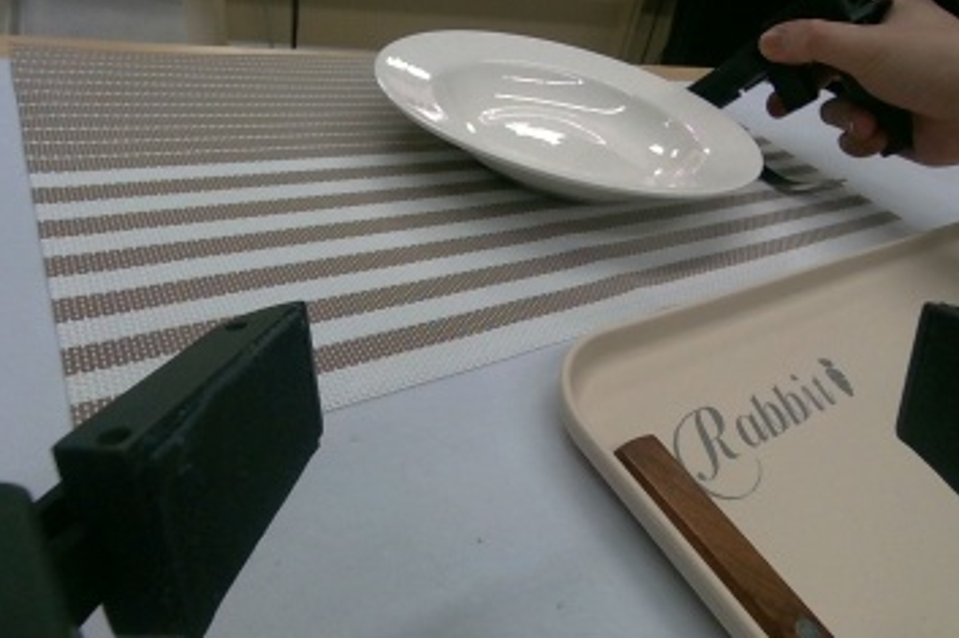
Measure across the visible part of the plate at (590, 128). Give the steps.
Real size ≈ 20.0 cm
Opposite edges: (377, 64), (754, 177)
Apparent size = sqrt((754 - 377)^2 + (177 - 64)^2) = 394 px
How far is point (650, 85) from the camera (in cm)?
39.5
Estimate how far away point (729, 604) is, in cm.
13.3
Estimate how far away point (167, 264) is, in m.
0.198
